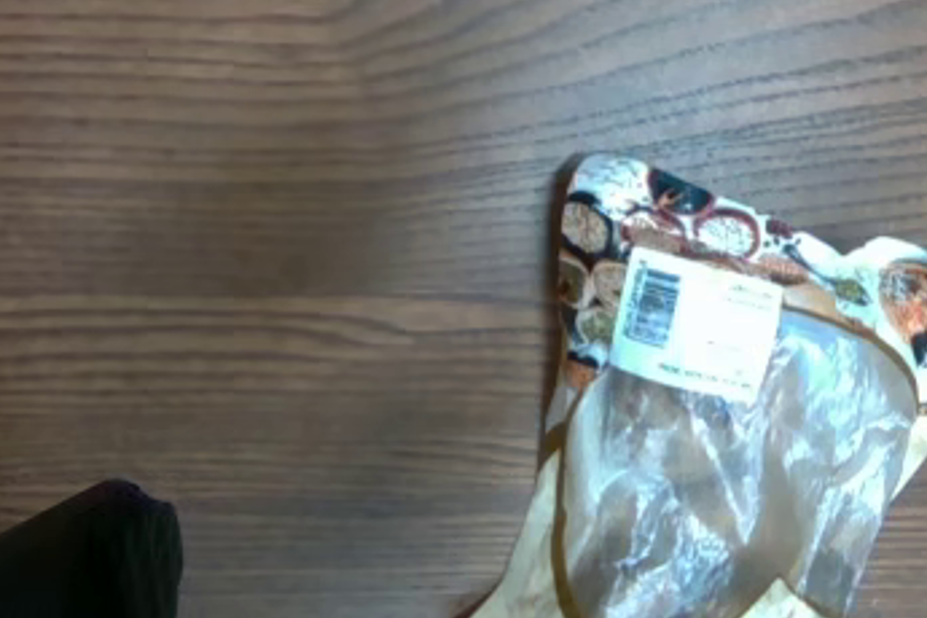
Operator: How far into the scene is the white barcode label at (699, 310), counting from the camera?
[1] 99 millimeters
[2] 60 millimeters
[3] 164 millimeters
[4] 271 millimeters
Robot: [4] 271 millimeters
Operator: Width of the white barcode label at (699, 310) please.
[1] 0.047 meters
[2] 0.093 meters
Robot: [1] 0.047 meters
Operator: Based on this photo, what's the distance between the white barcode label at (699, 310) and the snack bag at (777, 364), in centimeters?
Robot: 3.0 centimeters.
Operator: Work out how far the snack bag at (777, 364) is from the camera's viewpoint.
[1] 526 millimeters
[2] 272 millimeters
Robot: [2] 272 millimeters
